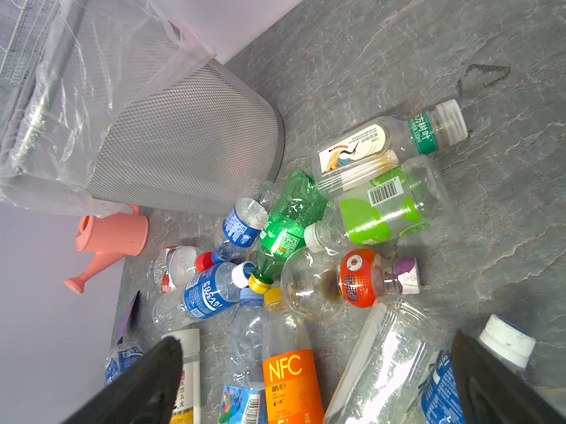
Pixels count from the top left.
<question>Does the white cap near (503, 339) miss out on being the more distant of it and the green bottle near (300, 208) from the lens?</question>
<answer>yes</answer>
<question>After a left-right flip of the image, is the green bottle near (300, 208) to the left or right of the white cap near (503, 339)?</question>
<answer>right</answer>
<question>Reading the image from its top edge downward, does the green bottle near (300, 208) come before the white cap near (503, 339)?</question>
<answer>yes</answer>
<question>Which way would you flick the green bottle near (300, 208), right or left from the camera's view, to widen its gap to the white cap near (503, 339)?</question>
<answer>left</answer>
